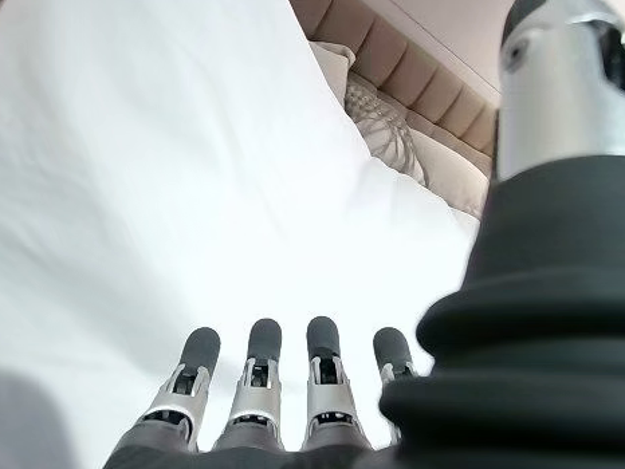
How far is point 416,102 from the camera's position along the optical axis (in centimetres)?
181.1

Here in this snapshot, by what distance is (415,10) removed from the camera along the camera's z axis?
1.737m

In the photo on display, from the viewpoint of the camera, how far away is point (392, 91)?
1.730 meters

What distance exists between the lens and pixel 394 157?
1420mm

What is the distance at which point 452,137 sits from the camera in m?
2.027

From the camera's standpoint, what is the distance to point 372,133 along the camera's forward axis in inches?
53.93

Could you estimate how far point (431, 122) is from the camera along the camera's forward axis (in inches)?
75.46

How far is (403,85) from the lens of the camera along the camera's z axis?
5.671 feet
